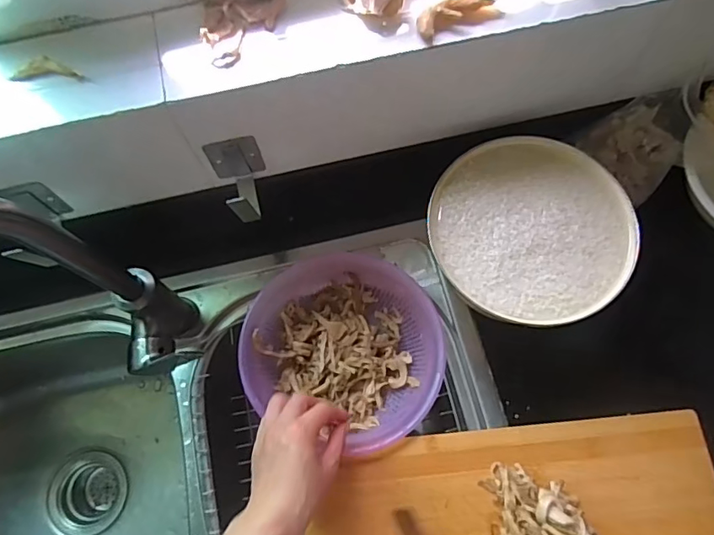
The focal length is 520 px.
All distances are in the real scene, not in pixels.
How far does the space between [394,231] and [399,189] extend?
0.488 ft

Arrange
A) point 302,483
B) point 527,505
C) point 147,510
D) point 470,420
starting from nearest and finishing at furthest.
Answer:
point 302,483
point 527,505
point 470,420
point 147,510

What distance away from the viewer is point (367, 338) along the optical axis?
0.580 metres

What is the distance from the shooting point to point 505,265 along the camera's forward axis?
0.505 m

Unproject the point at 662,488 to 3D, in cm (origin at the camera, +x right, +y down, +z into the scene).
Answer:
(28.8, 20.9, 48.9)

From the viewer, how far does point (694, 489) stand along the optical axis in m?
0.490

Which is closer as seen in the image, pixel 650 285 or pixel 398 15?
pixel 398 15

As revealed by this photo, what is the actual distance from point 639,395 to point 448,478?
234 mm

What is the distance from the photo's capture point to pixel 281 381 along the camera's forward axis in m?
0.578

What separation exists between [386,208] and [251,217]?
279 mm

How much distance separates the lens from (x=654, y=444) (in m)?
0.501

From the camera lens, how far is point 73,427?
0.736 meters

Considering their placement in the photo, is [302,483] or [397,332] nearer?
[302,483]

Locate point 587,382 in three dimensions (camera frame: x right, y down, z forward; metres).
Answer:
(0.253, 0.126, 0.568)

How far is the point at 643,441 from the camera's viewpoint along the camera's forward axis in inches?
19.84

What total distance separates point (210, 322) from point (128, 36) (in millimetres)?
302

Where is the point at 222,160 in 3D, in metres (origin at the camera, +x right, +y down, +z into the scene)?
(-0.133, -0.106, 0.514)

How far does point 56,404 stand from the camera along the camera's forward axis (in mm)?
744

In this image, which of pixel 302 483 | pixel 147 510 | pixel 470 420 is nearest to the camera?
pixel 302 483

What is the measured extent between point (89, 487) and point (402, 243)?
581mm

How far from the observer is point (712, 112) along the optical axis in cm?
55.7

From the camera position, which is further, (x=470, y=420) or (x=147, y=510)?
(x=147, y=510)

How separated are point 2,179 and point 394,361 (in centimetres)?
42.3
